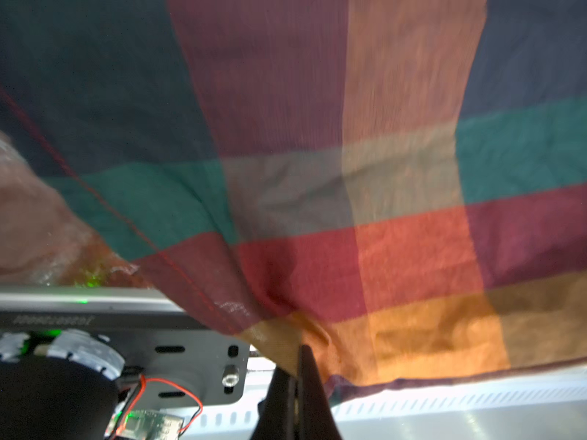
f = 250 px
[request] Give the depth of point (422, 296) relative to the camera.
A) 5.5 inches
B) 9.8 inches
[reply] A) 5.5 inches
[request] How far does point (288, 112) lie from the point of view of this shot?
A) 2.7 inches
B) 3.8 inches
[reply] B) 3.8 inches
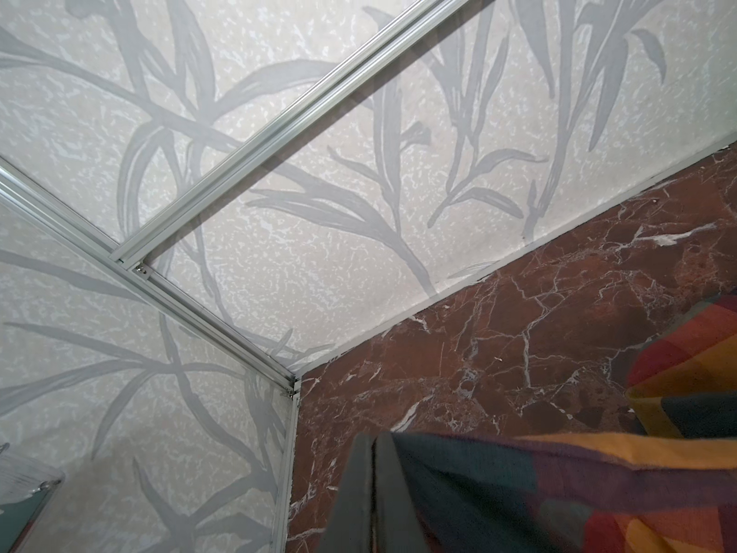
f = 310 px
[request] Give the depth of point (217, 472) relative to the camera.
A) 11.7 inches
B) 20.6 inches
[reply] B) 20.6 inches
[request] How far does point (304, 532) lie from the point of view of this shot?
A) 9.1 inches
B) 18.4 inches
[reply] B) 18.4 inches
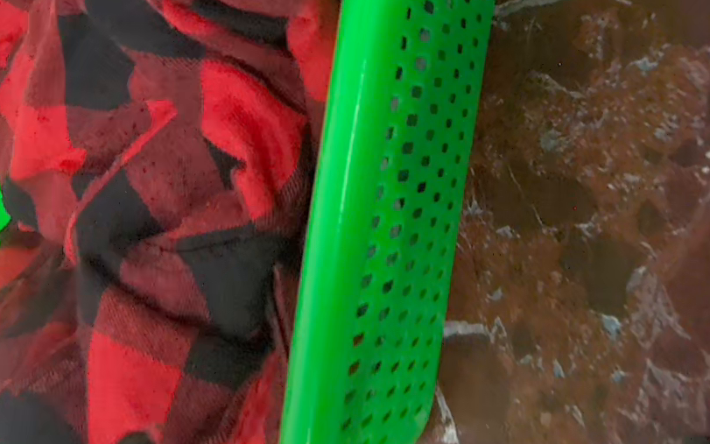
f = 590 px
[request] Give the depth of point (149, 46) relative to the camera.
A) 7.1 inches
B) 3.6 inches
[reply] A) 7.1 inches
[request] How far does point (95, 313) lie from the point of view of this shot?
A) 8.5 inches
B) 17.1 inches
[reply] A) 8.5 inches
